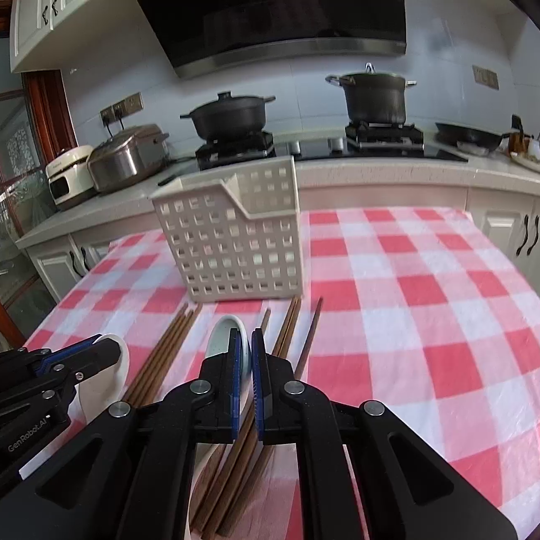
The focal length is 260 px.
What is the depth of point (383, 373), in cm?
18.6
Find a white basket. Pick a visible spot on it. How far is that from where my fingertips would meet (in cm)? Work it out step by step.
Where the fingertips would meet: pixel (244, 346), depth ~ 12.9 cm
White basket: pixel (228, 222), depth ~ 25.0 cm
Forward = object depth - fingertip depth = 25.0 - 12.9 = 12.1 cm
Right of the fingertips ~ -1.5 cm
Down from the fingertips ~ -8.9 cm
Total distance = sqrt(forward**2 + right**2 + down**2) = sqrt(12.1**2 + (-1.5)**2 + (-8.9)**2) = 15.1 cm
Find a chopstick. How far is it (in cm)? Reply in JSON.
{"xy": [256, 473], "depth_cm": 14.2}
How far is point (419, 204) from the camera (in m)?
0.438
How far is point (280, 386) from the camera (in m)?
0.082
